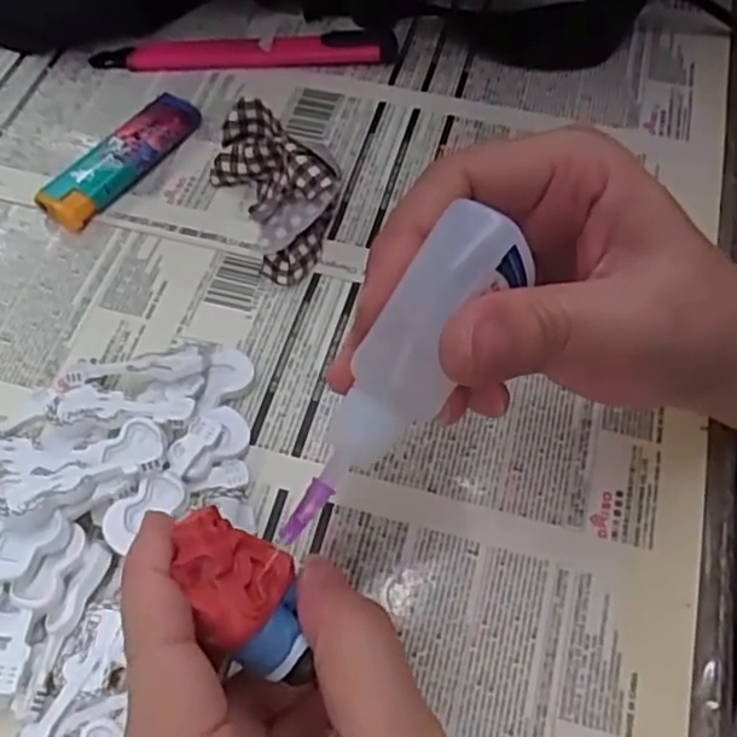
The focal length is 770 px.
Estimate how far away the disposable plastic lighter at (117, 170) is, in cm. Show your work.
Endpoints: (50, 217), (188, 102)
Physical size ≈ 7.5 cm
Size in the image = sqrt((188 - 50)^2 + (217 - 102)^2) = 180 px
Distance from the camera = focal length * physical size / size in the image = 770 * 7.5 / 180 = 32.1 cm
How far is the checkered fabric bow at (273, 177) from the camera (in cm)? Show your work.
Endpoints: (241, 98), (293, 285)
Physical size ≈ 7.6 cm
Size in the image = sqrt((293 - 241)^2 + (285 - 98)^2) = 194 px
Distance from the camera = focal length * physical size / size in the image = 770 * 7.6 / 194 = 30.2 cm
